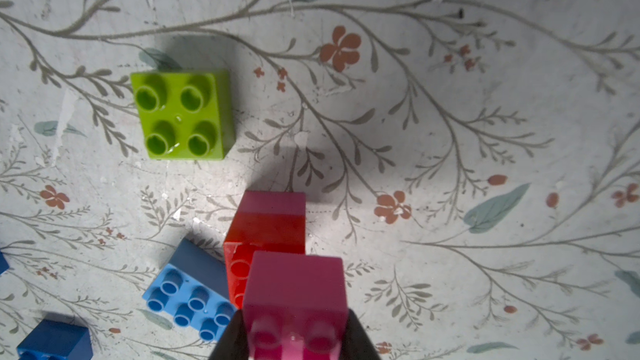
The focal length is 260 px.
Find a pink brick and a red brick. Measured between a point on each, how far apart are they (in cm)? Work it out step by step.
Pink brick: at (294, 285), depth ~ 8.2 cm
Red brick: at (264, 237), depth ~ 10.3 cm
Offset across the image ~ 1.5 cm
Depth offset = 10.3 - 8.2 = 2.1 cm
Straight-line distance = sqrt(offset across the image**2 + depth offset**2) = sqrt(1.5**2 + 2.1**2) = 2.6 cm
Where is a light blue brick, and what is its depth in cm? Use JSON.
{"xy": [191, 294], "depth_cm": 13.6}
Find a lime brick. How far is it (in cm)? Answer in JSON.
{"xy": [182, 114], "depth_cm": 9.9}
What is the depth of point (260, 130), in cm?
12.0
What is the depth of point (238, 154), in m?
0.12
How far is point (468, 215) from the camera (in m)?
0.13
